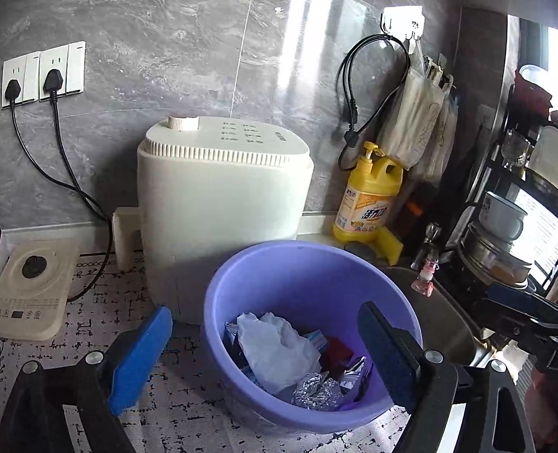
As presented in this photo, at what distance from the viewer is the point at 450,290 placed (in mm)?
512

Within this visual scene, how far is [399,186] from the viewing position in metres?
0.563

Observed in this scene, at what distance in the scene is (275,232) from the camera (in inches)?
10.98

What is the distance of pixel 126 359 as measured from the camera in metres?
0.066

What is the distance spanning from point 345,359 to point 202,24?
51.7 cm

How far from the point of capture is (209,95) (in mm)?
377

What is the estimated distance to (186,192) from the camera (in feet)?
0.745

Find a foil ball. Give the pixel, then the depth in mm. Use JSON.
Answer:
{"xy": [315, 391], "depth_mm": 202}

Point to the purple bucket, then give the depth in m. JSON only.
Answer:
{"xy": [307, 267], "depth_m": 0.285}

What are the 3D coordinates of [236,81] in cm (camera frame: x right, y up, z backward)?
(-6.8, 24.6, -38.2)

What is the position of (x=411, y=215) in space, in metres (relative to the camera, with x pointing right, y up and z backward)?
(0.366, 0.032, -0.642)

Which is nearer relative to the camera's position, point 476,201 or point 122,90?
point 122,90

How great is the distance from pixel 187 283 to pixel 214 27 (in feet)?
1.280

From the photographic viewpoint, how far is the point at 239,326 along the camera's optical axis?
25.2cm

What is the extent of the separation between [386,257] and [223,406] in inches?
19.36

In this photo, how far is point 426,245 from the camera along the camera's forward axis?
54.0 centimetres

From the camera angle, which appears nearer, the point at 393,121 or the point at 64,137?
the point at 64,137

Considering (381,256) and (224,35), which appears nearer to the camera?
(224,35)

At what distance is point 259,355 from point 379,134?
50.9 centimetres
